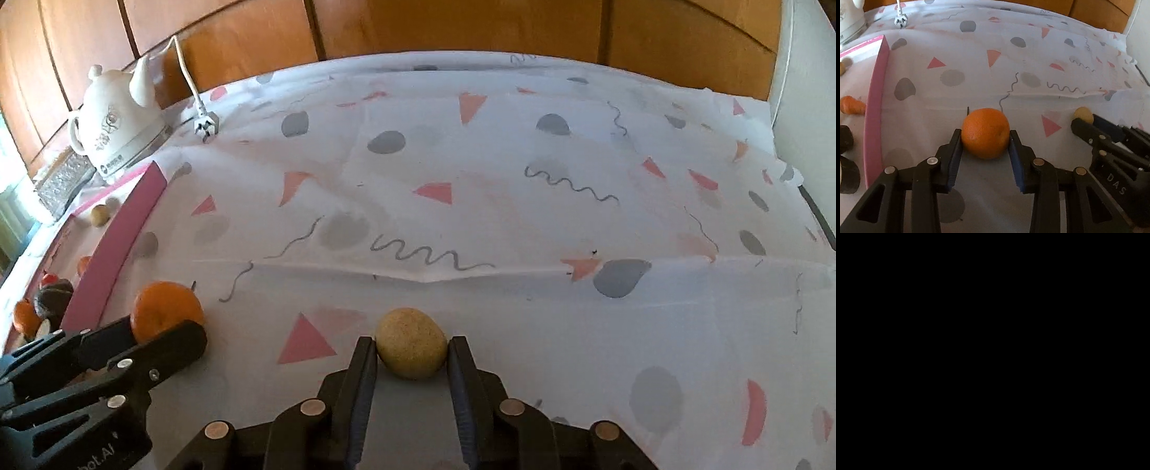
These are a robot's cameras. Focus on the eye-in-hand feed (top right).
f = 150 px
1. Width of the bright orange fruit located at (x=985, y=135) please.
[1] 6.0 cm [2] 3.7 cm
[2] 3.7 cm
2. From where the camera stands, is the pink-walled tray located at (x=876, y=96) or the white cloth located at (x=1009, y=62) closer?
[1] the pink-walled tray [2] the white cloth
[1] the pink-walled tray
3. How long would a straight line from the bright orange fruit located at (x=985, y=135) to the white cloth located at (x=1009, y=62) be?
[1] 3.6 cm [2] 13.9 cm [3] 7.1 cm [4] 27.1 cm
[2] 13.9 cm
